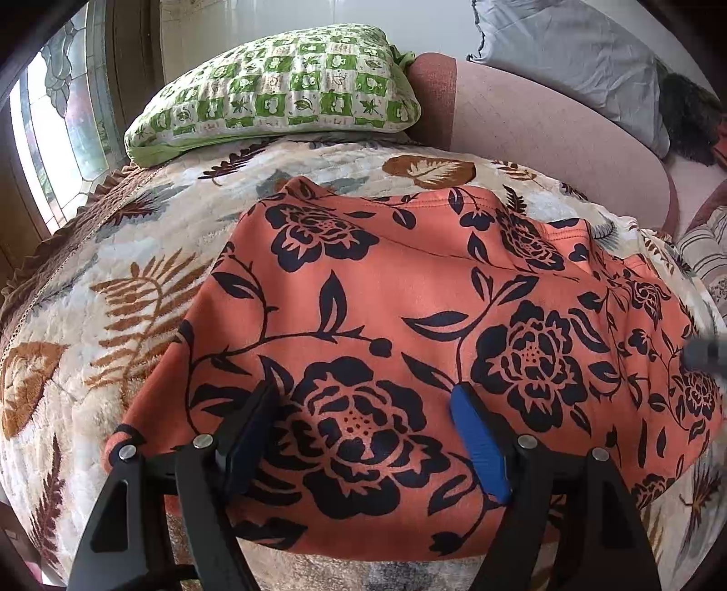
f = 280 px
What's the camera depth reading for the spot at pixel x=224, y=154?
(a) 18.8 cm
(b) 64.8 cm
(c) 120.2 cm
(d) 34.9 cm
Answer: d
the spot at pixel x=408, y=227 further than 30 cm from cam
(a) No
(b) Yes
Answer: a
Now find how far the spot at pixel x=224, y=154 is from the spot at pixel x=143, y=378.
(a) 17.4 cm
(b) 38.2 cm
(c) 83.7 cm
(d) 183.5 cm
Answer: b
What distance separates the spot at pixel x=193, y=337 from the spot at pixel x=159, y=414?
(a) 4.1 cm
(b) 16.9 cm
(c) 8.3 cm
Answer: a
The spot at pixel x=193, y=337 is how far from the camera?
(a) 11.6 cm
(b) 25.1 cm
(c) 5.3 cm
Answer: a
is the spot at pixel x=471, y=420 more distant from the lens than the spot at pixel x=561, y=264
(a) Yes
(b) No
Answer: b
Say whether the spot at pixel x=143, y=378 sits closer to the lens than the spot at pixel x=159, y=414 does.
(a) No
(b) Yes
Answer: a
